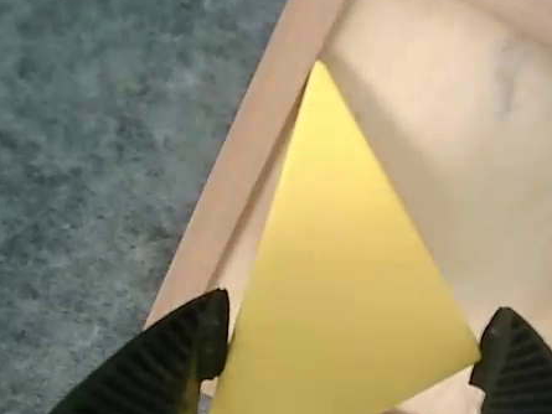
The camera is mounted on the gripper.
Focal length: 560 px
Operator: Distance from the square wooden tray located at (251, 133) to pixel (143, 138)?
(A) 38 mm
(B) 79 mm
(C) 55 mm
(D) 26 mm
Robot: (D)
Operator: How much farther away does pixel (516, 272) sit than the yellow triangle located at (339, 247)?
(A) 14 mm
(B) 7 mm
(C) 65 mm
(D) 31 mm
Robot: (D)
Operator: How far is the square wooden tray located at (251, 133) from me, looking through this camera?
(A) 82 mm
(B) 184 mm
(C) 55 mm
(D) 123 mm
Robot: (D)
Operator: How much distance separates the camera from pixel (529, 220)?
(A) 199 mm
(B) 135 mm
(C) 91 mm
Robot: (B)
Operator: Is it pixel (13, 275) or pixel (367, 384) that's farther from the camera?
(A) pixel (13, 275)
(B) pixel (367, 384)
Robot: (A)
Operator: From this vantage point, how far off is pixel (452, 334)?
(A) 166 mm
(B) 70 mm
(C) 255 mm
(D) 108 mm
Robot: (D)
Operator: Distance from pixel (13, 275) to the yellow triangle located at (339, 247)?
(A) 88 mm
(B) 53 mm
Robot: (A)
